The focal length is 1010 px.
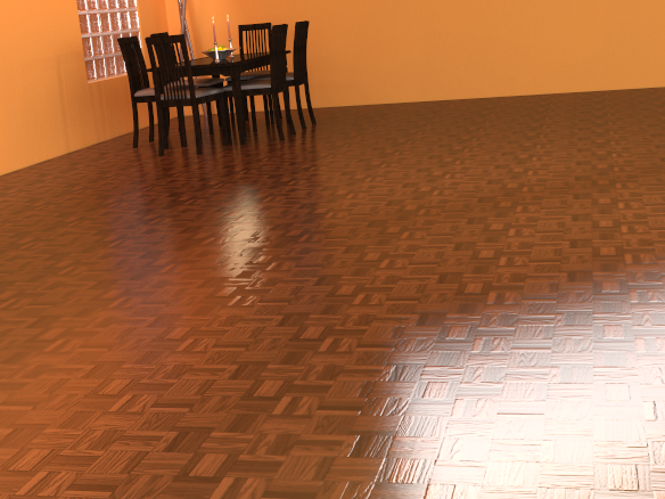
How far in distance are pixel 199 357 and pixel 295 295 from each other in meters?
0.58

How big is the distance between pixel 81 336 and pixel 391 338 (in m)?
0.97

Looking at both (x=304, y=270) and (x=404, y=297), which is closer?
(x=404, y=297)

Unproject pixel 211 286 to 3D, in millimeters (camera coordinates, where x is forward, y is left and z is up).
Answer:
(3516, 420, -128)

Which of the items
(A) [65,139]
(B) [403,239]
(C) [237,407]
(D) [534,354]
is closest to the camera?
(C) [237,407]

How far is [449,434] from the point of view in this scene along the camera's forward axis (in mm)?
2182

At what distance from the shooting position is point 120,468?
2167 mm

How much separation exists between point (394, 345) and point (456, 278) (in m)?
0.65

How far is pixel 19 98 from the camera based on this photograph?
686cm

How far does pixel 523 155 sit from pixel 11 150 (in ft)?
11.2

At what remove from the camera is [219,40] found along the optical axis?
9177 mm

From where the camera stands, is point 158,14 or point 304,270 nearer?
point 304,270

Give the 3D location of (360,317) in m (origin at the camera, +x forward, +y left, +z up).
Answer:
(3.03, -0.08, -0.20)

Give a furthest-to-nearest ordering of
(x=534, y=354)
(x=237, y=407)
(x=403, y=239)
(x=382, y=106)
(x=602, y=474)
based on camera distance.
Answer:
(x=382, y=106), (x=403, y=239), (x=534, y=354), (x=237, y=407), (x=602, y=474)

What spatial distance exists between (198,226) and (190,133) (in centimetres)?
360

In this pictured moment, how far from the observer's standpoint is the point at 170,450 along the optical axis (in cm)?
223

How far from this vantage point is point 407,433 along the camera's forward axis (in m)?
2.21

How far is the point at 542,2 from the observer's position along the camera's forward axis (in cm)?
841

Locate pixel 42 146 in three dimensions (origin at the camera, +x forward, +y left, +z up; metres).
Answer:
(7.13, 2.04, 0.73)

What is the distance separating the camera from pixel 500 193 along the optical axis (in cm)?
465

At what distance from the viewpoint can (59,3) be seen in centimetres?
739

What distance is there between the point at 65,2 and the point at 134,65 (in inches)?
28.0

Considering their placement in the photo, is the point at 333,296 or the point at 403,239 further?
the point at 403,239
